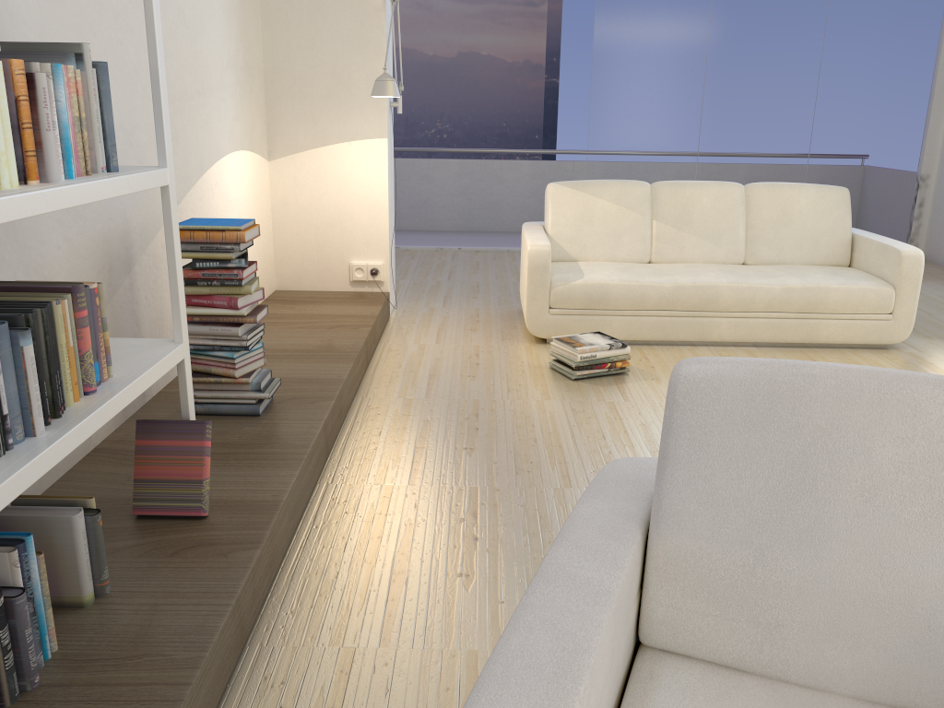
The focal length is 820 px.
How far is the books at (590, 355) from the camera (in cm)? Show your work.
Opposite edges: (550, 351), (629, 356)
Actual size ≈ 39.7 cm
Size in the image = √((629 − 550)² + (356 − 351)²) = 79 px
Depth = focal length × actual size ÷ size in the image = 820 × 39.7 ÷ 79 = 412.1 cm
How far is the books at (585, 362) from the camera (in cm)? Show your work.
Opposite edges: (550, 354), (630, 358)
Actual size ≈ 40.3 cm
Size in the image = √((630 − 550)² + (358 − 354)²) = 80 px
Depth = focal length × actual size ÷ size in the image = 820 × 40.3 ÷ 80 = 413.1 cm
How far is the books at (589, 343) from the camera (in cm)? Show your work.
Opposite edges: (552, 341), (626, 346)
Actual size ≈ 37.4 cm
Size in the image = √((626 − 552)² + (346 − 341)²) = 74 px
Depth = focal length × actual size ÷ size in the image = 820 × 37.4 ÷ 74 = 414.4 cm
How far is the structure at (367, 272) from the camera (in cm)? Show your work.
Opposite edges: (350, 271), (384, 271)
Actual size ≈ 21.5 cm
Size in the image = 384 − 350 = 34 px
Depth = focal length × actual size ÷ size in the image = 820 × 21.5 ÷ 34 = 518.5 cm
